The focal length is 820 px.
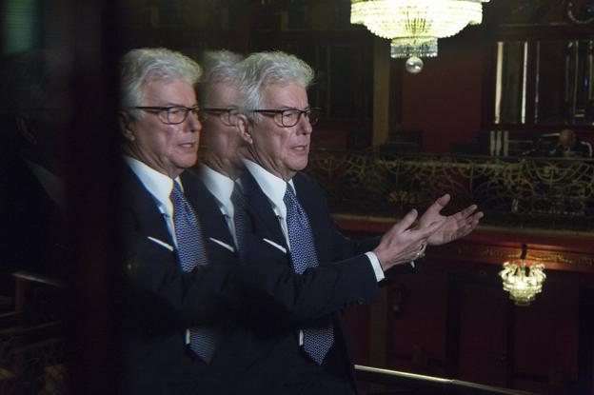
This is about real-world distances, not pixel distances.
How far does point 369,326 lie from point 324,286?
7324 millimetres

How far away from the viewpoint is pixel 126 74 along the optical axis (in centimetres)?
103

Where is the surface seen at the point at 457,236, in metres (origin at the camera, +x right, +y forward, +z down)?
(0.39, 1.97, 0.09)

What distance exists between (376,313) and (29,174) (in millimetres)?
7974

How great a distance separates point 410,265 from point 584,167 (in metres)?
5.76

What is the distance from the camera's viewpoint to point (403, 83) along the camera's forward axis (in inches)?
353

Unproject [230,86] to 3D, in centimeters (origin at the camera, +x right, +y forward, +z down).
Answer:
(-12, 151, -21)

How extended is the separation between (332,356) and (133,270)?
926 mm

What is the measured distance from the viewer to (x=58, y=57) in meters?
0.81

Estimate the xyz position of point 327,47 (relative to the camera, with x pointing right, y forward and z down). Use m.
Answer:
(0.35, 9.21, -1.70)

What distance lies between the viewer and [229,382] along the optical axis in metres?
1.63

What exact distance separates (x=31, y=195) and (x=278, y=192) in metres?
0.92

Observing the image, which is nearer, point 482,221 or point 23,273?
point 23,273

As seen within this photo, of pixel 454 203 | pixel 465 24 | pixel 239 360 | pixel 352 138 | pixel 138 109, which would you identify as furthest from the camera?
pixel 352 138

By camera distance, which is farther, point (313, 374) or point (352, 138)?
point (352, 138)

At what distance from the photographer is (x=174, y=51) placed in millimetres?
1162

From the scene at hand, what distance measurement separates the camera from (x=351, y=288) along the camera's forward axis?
5.55ft

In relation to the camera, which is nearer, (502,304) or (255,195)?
(255,195)

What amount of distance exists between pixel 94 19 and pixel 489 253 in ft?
23.6

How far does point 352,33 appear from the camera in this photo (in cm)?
911

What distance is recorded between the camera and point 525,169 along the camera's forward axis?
7113 mm

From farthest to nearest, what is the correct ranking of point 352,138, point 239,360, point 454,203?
point 352,138, point 454,203, point 239,360

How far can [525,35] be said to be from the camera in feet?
27.6
